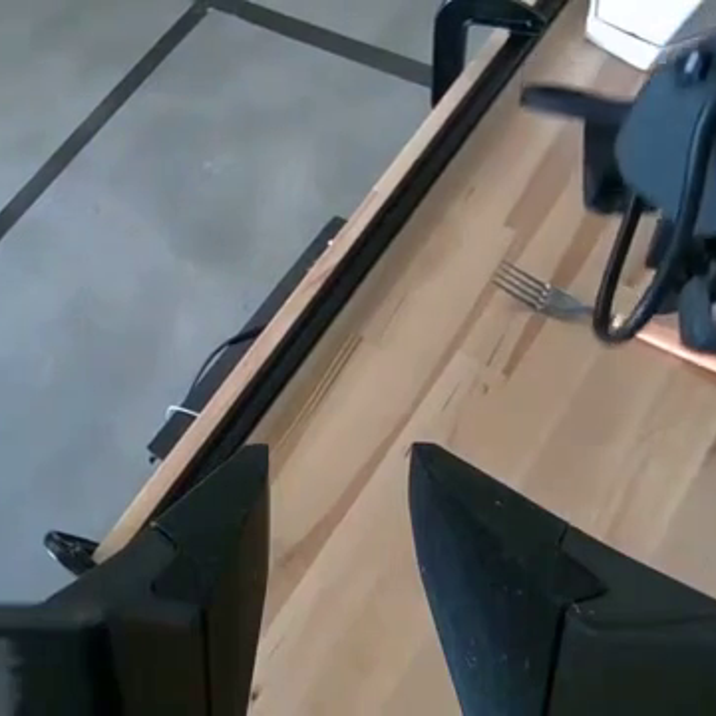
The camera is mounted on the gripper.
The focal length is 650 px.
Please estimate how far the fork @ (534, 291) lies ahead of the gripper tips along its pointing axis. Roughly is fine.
16 inches
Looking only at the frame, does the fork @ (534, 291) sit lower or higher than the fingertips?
higher
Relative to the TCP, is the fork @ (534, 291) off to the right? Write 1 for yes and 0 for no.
1
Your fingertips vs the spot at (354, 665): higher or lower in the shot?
higher
